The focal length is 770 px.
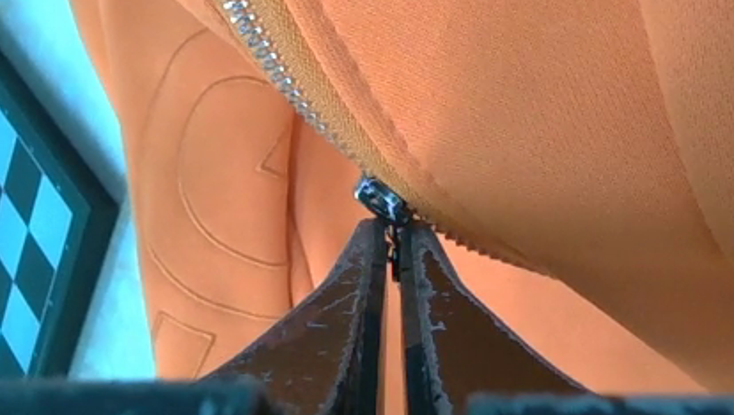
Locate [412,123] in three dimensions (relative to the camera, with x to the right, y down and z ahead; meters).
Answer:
(0.008, -0.014, 0.129)

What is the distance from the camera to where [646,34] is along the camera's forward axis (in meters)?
0.12

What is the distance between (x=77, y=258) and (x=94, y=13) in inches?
4.85

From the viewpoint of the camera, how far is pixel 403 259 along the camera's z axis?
12.3cm

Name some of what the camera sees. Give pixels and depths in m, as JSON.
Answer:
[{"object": "zipper slider", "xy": [382, 199], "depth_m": 0.139}]

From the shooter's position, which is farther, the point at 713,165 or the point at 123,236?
the point at 123,236

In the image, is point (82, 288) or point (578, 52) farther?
point (82, 288)

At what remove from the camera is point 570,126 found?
0.406 feet

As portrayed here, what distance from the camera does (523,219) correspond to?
0.13 m

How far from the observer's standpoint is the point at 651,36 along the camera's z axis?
11.4cm

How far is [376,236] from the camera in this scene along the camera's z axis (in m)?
0.13

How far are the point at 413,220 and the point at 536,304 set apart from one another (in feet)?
0.30

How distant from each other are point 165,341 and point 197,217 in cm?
4.7

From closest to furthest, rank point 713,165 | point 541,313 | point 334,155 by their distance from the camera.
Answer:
point 713,165 → point 541,313 → point 334,155

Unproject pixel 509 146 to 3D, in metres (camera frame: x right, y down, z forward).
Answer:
(0.024, -0.010, 0.127)

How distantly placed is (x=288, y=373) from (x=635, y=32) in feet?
0.25

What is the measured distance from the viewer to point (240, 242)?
10.64 inches

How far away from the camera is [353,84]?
0.13 meters
